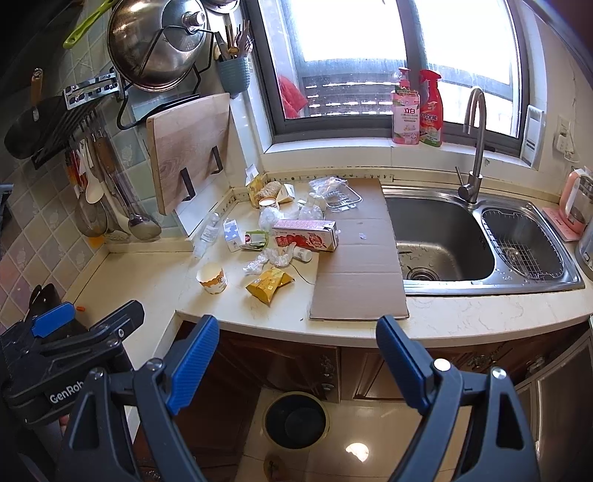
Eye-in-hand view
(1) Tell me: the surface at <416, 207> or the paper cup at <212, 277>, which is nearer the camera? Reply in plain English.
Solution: The paper cup at <212, 277> is nearer the lens.
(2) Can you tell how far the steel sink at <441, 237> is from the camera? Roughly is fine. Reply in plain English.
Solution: About 65 cm from the camera.
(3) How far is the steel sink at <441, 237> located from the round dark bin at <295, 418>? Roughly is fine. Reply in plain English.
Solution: Estimated: 93 cm.
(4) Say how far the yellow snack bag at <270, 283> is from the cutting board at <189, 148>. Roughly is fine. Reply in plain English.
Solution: Best guess: 35 cm.
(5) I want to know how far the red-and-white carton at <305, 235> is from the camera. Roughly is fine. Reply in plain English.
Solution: Depth: 46 cm.
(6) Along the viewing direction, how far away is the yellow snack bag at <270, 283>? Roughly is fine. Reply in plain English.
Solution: It's 41 cm away.
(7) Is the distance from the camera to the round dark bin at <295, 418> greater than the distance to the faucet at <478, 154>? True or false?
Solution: True
